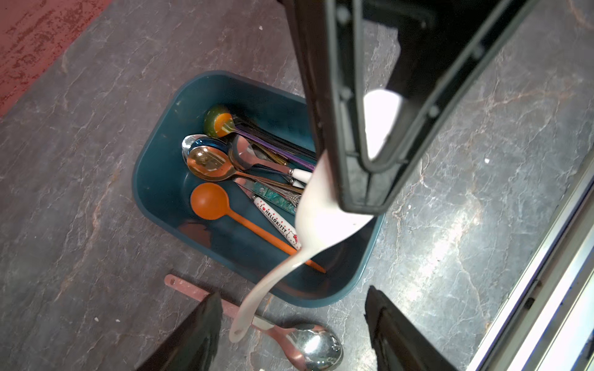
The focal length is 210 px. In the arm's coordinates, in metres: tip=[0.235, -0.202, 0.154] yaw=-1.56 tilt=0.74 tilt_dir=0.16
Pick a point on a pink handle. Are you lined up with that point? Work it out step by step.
Pink handle: at (308, 349)
Where the gripper would land if lowered vertically: (311, 267)
Offset right in the picture ≈ -0.005 m
Offset up in the picture ≈ -0.071 m
Picture right, in the arm's axes = (cos(yaw), sin(yaw)) = (cos(-1.56), sin(-1.56)) = (0.011, -1.000)
Picture up, in the arm's axes = (-sin(yaw), cos(yaw)) = (1.000, 0.011)
Move = offset right · picture right + offset up · picture up = -0.005 · (0.011, -1.000) + (-0.071) · (1.000, 0.011) = (-0.071, 0.004) m
New position = tip + move = (0.235, -0.202) + (-0.071, 0.004) = (0.164, -0.198) m
Length of the move = √((-0.071)² + 0.004²) = 0.071 m
Lined up (within 0.02 m)? 0.071 ≥ 0.02, so no
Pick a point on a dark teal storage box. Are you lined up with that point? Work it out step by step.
Dark teal storage box: at (148, 189)
Where the gripper would land if lowered vertically: (311, 267)
Offset right in the picture ≈ -0.167 m
Offset up in the picture ≈ 0.077 m
Picture right, in the arm's axes = (cos(yaw), sin(yaw)) = (cos(-1.56), sin(-1.56)) = (0.011, -1.000)
Picture up, in the arm's axes = (-sin(yaw), cos(yaw)) = (1.000, 0.011)
Move = offset right · picture right + offset up · picture up = -0.167 · (0.011, -1.000) + 0.077 · (1.000, 0.011) = (0.075, 0.168) m
New position = tip + move = (0.235, -0.202) + (0.075, 0.168) = (0.310, -0.034) m
Length of the move = √(0.075² + 0.168²) = 0.184 m
Lined up (within 0.02 m)? 0.184 ≥ 0.02, so no
